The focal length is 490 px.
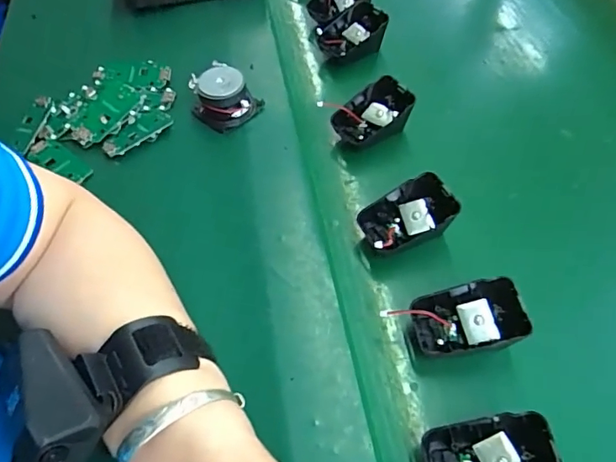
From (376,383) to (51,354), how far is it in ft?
0.637

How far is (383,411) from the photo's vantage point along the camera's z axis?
1.039 ft

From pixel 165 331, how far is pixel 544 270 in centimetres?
34.2

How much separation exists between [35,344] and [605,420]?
0.363 meters

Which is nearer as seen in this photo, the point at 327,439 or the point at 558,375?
the point at 327,439

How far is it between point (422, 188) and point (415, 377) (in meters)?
0.141

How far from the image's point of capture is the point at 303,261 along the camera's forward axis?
368 millimetres

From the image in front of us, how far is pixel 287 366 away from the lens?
323mm

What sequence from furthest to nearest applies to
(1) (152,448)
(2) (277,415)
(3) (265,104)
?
(3) (265,104), (2) (277,415), (1) (152,448)

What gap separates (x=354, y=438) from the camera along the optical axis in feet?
0.979

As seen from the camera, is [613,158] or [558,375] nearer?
[558,375]

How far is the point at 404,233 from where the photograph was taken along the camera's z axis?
0.379 metres

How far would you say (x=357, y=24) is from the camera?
1.664ft

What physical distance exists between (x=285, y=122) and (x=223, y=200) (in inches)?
4.11

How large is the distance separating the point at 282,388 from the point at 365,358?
0.059m

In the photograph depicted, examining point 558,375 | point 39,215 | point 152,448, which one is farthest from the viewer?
point 558,375

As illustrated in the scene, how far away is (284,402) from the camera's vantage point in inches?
12.22

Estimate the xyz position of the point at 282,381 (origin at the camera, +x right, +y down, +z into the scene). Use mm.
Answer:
(-16, 97, 318)

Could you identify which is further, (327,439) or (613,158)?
(613,158)

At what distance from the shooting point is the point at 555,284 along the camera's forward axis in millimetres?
423

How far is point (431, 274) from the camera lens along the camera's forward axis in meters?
0.381

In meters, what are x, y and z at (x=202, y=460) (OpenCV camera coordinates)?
(-0.046, 0.099, 0.211)

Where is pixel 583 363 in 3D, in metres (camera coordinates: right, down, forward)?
(0.203, 0.098, 0.367)
